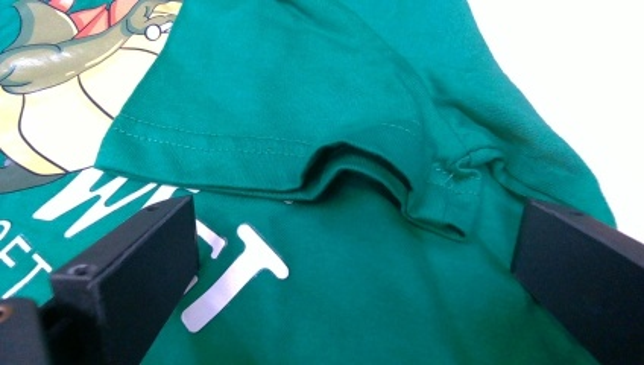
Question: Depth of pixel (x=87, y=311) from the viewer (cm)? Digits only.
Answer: 5.5

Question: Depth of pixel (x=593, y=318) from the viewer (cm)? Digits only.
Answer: 7.0

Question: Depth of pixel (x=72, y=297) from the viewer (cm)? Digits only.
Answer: 5.5

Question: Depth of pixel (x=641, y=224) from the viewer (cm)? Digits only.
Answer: 13.1

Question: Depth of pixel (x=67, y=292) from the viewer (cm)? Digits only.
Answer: 5.5

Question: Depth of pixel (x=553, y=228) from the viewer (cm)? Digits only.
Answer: 7.8

